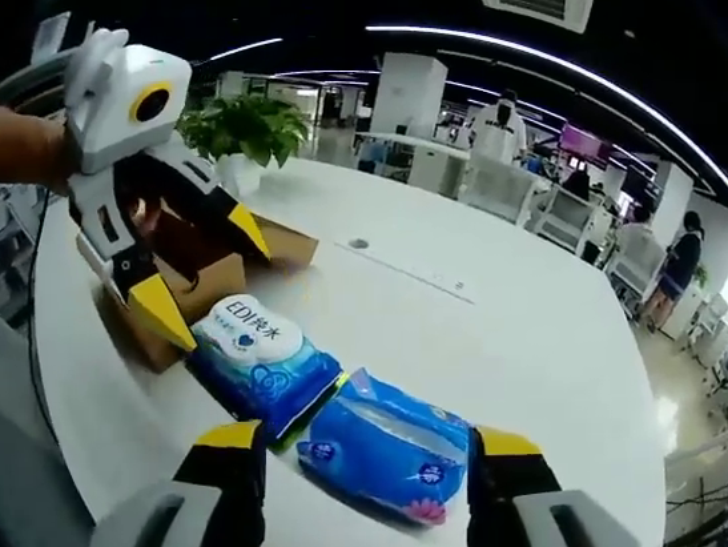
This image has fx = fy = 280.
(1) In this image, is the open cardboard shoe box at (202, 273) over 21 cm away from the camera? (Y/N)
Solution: Y
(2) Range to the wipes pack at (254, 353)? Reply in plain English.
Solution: The depth of the wipes pack at (254, 353) is 21.6 cm.
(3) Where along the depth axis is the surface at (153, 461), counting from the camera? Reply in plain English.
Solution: From the viewpoint of this photo, the surface at (153, 461) is 16.0 cm away.
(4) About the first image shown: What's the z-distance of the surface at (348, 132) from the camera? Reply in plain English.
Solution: The distance between the lens and the surface at (348, 132) is 560.7 cm.
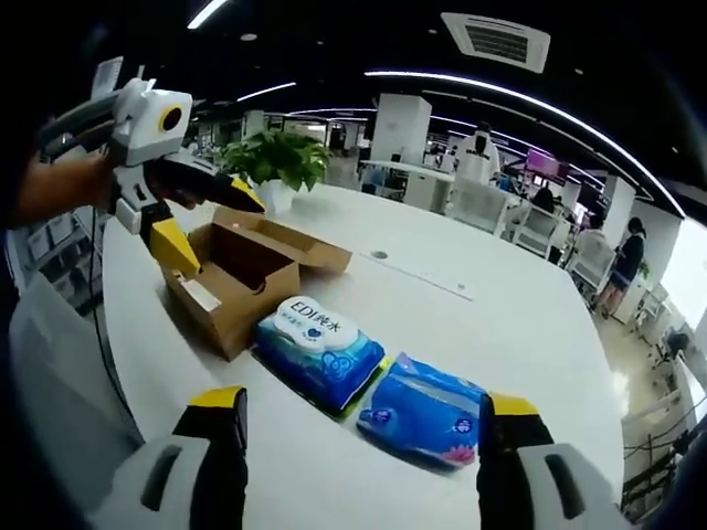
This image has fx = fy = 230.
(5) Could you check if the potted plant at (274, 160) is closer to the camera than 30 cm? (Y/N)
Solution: N
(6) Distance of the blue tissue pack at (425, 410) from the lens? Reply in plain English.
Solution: The distance from the camera to the blue tissue pack at (425, 410) is 19.8 cm.
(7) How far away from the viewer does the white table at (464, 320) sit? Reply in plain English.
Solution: The camera is separated from the white table at (464, 320) by 40.6 cm.
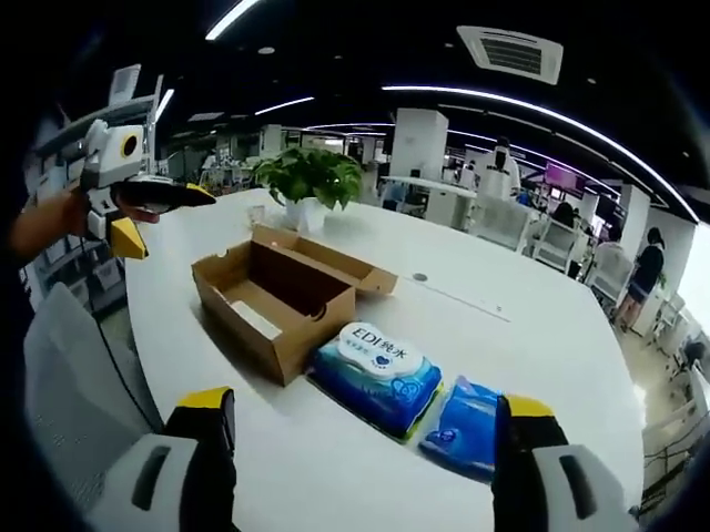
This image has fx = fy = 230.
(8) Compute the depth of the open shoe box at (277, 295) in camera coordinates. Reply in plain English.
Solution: The open shoe box at (277, 295) appears at a camera distance of 45.0 cm.
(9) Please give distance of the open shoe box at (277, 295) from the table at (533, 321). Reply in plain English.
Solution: The distance from the open shoe box at (277, 295) to the table at (533, 321) is 58.2 cm.
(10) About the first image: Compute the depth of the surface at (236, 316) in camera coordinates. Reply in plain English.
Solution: From the lens, the surface at (236, 316) is about 25.3 cm away.
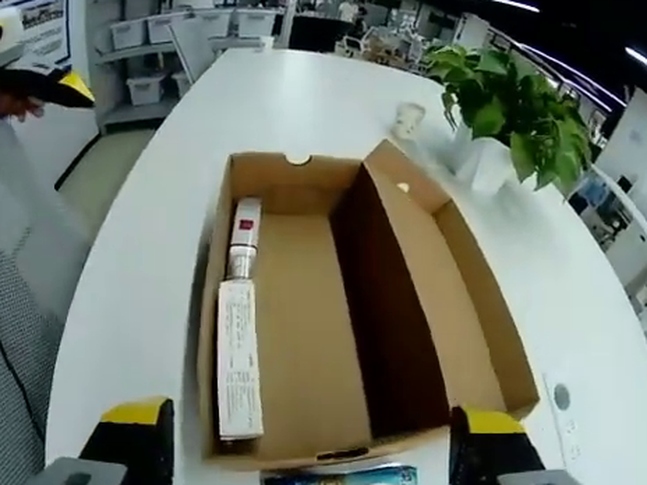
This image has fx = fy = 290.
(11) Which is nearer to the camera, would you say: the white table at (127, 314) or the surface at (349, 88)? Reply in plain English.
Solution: For the white table at (127, 314) versus the surface at (349, 88), closer to the camera is the white table at (127, 314).
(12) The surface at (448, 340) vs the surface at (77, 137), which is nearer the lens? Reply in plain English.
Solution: Of the surface at (77, 137) and the surface at (448, 340), the one nearer the lens is the surface at (448, 340).
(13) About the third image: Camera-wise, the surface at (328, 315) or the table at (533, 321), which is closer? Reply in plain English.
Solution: Of the surface at (328, 315) and the table at (533, 321), the shallower in depth is the surface at (328, 315).
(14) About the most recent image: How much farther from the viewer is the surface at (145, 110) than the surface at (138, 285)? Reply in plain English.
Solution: Compared with the surface at (138, 285), the surface at (145, 110) is farther from the lens by 165.2 cm.
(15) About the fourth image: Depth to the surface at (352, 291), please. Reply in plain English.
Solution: The surface at (352, 291) has a depth from the camera of 30.7 cm.
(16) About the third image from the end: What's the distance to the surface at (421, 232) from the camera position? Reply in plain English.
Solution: In camera coordinates, the surface at (421, 232) has a depth of 76.6 cm.
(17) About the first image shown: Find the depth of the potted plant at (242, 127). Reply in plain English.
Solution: From the lens, the potted plant at (242, 127) is about 60.6 cm away.
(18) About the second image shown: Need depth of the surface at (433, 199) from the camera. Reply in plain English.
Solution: The surface at (433, 199) has a depth from the camera of 302.1 cm.
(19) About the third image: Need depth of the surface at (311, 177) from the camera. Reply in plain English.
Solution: The surface at (311, 177) appears at a camera distance of 65.8 cm.
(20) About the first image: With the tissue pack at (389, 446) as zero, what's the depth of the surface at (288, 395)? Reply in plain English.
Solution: Compared with the tissue pack at (389, 446), the surface at (288, 395) is farther from the lens by 3.6 cm.
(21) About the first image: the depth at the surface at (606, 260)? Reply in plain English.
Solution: The distance between the lens and the surface at (606, 260) is 257.0 cm.
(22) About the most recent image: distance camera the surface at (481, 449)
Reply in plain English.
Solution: The distance from the camera to the surface at (481, 449) is 6.3 cm.
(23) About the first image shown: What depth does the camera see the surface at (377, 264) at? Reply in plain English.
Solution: From where the picture was taken, the surface at (377, 264) is about 50.3 cm away.
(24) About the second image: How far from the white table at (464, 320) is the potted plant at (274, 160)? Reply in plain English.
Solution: The white table at (464, 320) lies at a distance from the potted plant at (274, 160) of about 68.1 cm.
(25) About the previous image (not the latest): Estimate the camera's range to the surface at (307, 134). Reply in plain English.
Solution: The z-distance from the camera to the surface at (307, 134) is 551.4 cm.
